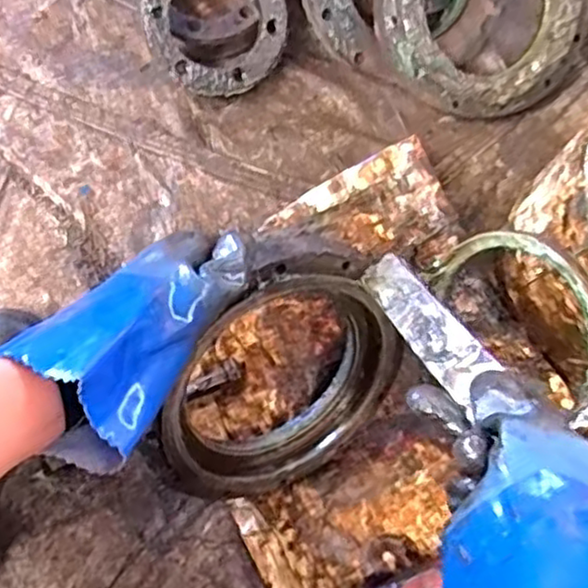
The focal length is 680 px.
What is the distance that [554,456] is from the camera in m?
0.335

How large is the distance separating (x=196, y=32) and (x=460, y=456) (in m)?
0.573

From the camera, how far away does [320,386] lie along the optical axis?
0.673 meters

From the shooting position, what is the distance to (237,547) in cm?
65.4

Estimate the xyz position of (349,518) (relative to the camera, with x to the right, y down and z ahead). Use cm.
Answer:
(4.9, 20.6, 65.4)

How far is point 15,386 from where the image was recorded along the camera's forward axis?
353mm

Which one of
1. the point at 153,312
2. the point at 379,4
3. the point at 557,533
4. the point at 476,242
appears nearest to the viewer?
the point at 557,533

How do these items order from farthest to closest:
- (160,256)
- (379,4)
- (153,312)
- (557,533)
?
(379,4) > (160,256) > (153,312) > (557,533)

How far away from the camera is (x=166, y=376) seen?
412 mm

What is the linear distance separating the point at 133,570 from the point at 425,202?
0.447 metres

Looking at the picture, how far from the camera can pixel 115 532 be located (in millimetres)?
649

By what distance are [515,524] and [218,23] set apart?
62.0cm

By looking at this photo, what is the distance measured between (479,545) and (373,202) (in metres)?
0.414

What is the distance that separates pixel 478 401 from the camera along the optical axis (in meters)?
0.386

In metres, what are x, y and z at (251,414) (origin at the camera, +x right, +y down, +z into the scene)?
(-0.043, 0.117, 0.676)

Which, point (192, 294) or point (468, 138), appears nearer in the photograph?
point (192, 294)

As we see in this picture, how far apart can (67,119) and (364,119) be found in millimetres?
342

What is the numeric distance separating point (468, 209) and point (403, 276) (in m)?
0.263

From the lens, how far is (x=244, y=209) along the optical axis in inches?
29.26

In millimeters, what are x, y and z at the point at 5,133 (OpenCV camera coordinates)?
(-331, -184, 748)

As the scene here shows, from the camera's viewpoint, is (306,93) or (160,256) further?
(306,93)

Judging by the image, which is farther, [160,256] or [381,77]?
[381,77]

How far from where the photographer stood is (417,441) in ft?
2.193
